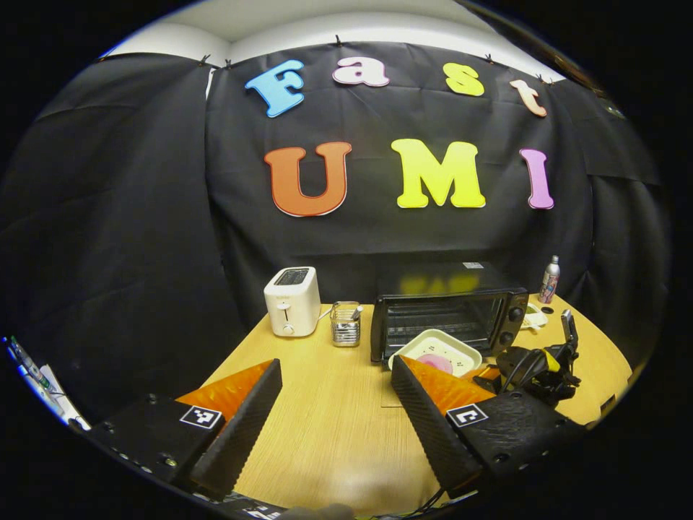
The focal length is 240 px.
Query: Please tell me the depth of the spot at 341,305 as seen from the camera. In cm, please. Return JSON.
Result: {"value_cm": 61.2}
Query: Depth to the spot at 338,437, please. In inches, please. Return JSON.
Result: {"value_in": 10.3}
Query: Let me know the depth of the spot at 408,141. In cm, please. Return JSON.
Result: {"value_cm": 68.5}
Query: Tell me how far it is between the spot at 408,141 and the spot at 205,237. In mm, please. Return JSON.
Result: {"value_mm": 799}
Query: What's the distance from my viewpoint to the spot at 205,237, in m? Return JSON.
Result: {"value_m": 0.692}
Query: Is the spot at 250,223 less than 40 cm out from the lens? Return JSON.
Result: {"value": false}
